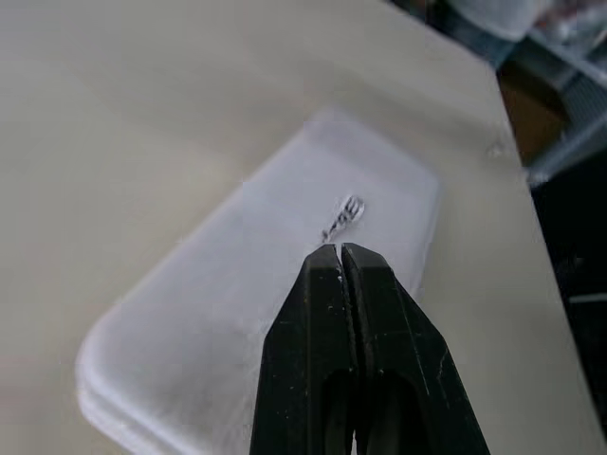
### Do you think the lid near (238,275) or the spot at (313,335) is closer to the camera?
Of the lid near (238,275) and the spot at (313,335), the camera is closer to the spot at (313,335).

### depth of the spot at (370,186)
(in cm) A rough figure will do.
Relative to the camera, the spot at (370,186) sits at a depth of 21 centimeters.

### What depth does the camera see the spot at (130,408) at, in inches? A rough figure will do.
The spot at (130,408) sits 4 inches from the camera.

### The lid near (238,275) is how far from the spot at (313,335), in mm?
Between the spot at (313,335) and the lid near (238,275), the distance is 77 millimeters.

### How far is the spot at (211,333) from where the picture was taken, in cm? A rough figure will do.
In camera coordinates, the spot at (211,333) has a depth of 12 centimeters.

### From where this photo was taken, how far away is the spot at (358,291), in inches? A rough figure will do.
The distance between the lens and the spot at (358,291) is 3 inches.

